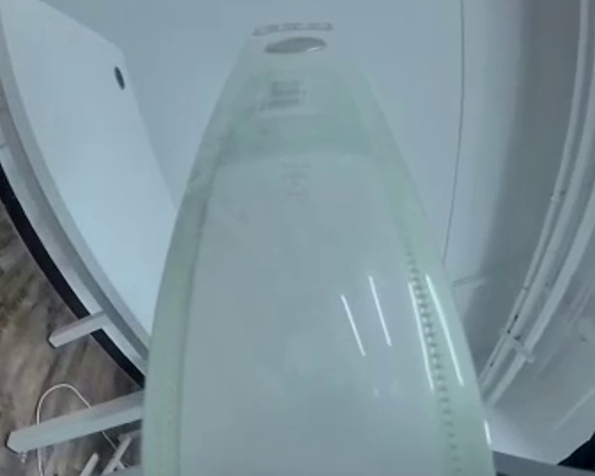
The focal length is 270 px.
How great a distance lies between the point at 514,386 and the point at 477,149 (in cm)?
240.2

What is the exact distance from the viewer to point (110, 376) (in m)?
1.184

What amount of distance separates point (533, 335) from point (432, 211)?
1.285m

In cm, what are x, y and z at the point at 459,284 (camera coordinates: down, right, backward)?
(30.3, 123.0, -179.4)

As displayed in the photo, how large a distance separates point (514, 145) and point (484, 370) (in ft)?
6.852

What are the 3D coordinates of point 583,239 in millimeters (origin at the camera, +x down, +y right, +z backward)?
(-112, 1617, -1063)

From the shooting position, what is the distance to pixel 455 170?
1.367 metres

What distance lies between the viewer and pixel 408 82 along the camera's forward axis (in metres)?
1.123

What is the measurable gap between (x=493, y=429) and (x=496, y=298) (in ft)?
4.439

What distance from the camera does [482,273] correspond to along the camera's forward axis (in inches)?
71.37

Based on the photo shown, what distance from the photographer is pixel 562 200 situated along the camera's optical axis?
3.875 ft

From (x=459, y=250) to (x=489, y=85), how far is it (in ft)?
3.375

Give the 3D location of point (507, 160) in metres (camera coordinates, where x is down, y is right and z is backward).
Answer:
(-0.566, 1.268, -1.411)

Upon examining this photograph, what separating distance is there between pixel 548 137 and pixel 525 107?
36.8 centimetres

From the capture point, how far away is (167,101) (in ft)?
3.229

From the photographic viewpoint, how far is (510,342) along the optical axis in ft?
5.361

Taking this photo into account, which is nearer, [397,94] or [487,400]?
[397,94]

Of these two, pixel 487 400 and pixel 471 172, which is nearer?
pixel 471 172

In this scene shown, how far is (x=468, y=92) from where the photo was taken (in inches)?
46.80

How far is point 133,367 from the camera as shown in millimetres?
1360
